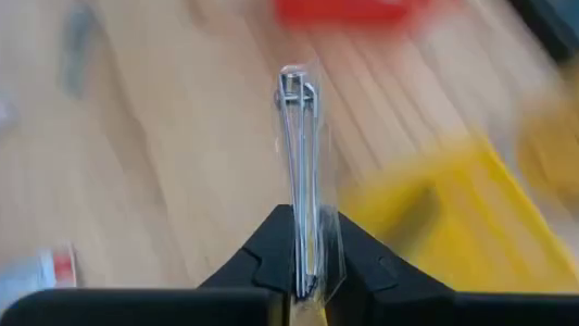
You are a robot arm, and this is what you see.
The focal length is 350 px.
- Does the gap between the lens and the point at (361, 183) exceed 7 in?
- yes
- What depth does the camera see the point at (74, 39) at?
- It's 27.1 cm away.
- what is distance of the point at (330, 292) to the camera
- Around 8.5 cm.
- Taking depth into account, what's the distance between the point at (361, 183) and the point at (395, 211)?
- They're about 3.2 cm apart.
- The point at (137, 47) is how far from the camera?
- It's 27.8 cm away.
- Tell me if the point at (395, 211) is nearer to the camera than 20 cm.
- no
